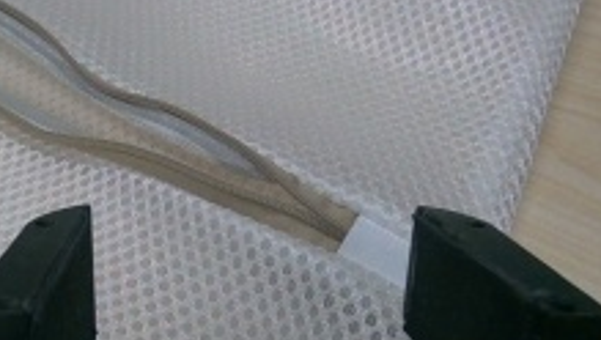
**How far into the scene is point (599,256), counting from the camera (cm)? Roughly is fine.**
17 centimeters

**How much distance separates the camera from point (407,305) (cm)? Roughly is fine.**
11 centimeters

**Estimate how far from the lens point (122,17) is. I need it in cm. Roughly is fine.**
19 centimeters

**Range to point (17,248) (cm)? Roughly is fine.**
8 centimeters

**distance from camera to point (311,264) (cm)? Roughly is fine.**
14 centimeters

